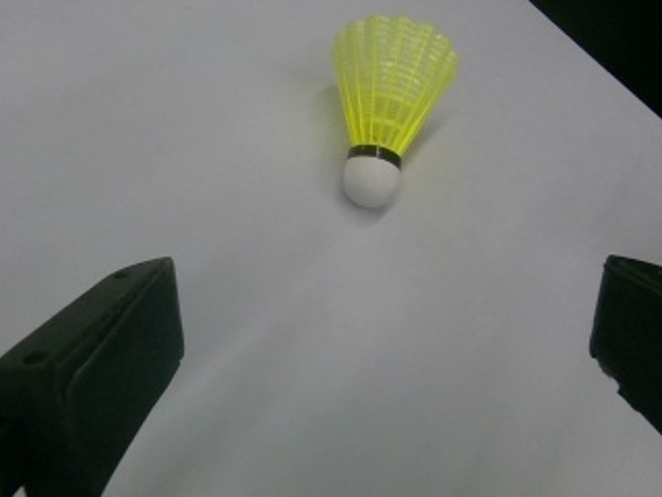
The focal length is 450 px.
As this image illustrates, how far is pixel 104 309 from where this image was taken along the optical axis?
7.0 centimetres

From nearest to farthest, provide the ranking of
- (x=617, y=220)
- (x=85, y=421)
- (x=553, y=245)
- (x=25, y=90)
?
(x=85, y=421) < (x=25, y=90) < (x=553, y=245) < (x=617, y=220)

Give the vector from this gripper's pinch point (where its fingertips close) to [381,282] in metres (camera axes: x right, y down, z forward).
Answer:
(0.010, 0.009, 0.090)

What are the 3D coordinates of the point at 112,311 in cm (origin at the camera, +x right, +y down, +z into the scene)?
(-3.4, 1.0, 7.1)

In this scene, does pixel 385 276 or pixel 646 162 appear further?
pixel 646 162

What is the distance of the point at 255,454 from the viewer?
15.6cm

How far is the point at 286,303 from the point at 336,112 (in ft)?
0.372

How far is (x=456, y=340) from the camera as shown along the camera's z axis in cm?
20.1

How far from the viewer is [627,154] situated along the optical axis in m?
0.312

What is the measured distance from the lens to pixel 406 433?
0.175m

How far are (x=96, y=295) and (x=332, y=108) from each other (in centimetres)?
18.9

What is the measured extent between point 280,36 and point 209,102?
69 millimetres

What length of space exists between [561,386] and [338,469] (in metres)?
0.117

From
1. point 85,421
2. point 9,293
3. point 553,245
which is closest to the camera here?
point 85,421

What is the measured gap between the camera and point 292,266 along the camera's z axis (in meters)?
0.192

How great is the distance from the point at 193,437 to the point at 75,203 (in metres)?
0.100

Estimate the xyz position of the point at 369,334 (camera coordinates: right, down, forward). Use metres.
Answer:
(0.016, 0.036, 0.189)

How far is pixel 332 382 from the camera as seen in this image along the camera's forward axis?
0.574ft

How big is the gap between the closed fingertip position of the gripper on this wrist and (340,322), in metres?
0.079

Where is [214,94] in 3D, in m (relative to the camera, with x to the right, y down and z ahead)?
(-0.057, -0.076, 0.221)

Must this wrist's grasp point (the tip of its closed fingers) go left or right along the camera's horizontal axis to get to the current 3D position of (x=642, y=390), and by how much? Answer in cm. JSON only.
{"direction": "right", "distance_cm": 4.0}

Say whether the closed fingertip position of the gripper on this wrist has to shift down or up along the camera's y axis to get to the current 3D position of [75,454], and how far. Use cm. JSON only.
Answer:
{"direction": "down", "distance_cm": 2.1}

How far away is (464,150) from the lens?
0.260 m

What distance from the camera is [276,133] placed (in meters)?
0.222

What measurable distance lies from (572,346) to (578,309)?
23 millimetres

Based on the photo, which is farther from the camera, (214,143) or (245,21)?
(245,21)

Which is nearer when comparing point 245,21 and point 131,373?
point 131,373
